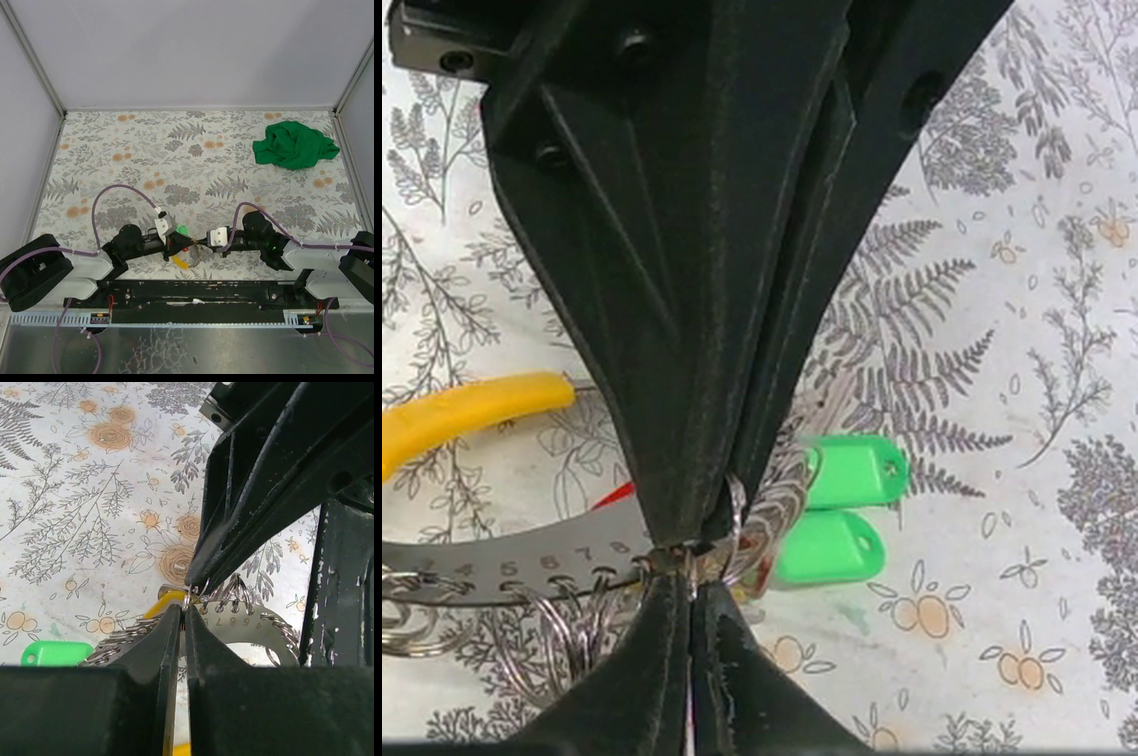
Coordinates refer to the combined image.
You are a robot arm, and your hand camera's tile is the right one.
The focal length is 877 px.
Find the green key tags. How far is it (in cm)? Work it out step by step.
Location: (856, 474)
Edges: (858, 435), (858, 507)
Apparent size = 507 - 435 = 72 px
Real size ~ 1.9 cm
Distance = focal length * real size / apparent size = 877 * 1.9 / 72 = 23.1 cm
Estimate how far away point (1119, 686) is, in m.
0.275
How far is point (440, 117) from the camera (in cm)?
26.4
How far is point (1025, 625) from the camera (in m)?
0.271
